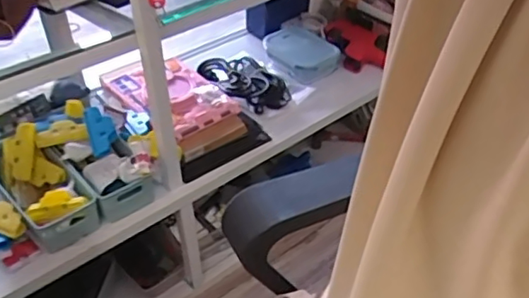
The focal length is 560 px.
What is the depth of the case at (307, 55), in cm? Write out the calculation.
Opposite edges: (270, 34), (331, 73)
Real size: about 17.0 cm
Size in pixels = sqrt((331 - 270)^2 + (73 - 34)^2) = 72 px
Distance = focal length * real size / size in pixels = 560 * 17.0 / 72 = 132.2 cm
